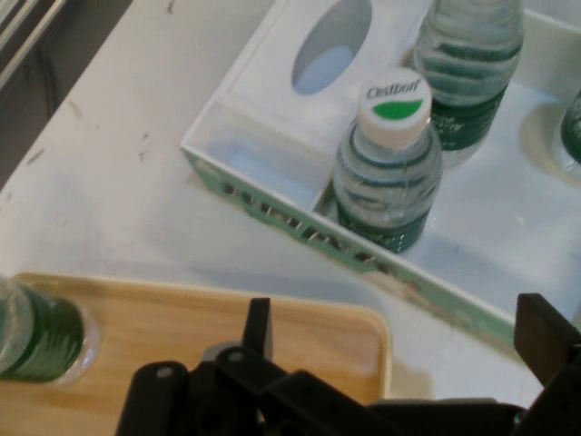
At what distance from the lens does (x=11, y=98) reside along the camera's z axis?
70.0 cm

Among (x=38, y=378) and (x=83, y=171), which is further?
(x=83, y=171)

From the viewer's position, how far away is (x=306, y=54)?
1.402 ft

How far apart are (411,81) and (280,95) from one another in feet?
0.496

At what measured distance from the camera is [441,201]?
1.375 ft

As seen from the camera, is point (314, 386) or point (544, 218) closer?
point (314, 386)

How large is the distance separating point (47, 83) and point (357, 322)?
0.586 m

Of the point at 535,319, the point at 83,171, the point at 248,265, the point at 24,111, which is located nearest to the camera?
the point at 535,319

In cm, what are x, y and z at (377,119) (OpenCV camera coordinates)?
(3.8, -4.4, 24.4)

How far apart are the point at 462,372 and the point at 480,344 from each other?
2.3 cm

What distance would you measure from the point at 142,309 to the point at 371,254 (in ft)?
0.619

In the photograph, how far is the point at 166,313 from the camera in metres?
0.422

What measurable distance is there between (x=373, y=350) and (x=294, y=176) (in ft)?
0.473

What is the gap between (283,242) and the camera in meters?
0.430

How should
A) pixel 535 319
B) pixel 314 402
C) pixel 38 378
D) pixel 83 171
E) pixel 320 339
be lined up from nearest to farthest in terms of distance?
1. pixel 314 402
2. pixel 535 319
3. pixel 38 378
4. pixel 320 339
5. pixel 83 171

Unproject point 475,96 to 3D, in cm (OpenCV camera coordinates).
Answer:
(11.0, -7.2, 33.0)

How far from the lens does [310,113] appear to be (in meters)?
0.375

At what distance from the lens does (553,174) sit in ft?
1.356

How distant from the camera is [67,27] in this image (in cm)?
72.5

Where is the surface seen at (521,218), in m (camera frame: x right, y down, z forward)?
(0.169, 0.001, 0.406)

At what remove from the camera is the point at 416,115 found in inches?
9.53

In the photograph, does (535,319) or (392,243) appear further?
(392,243)

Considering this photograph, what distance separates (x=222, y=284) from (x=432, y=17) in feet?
0.792
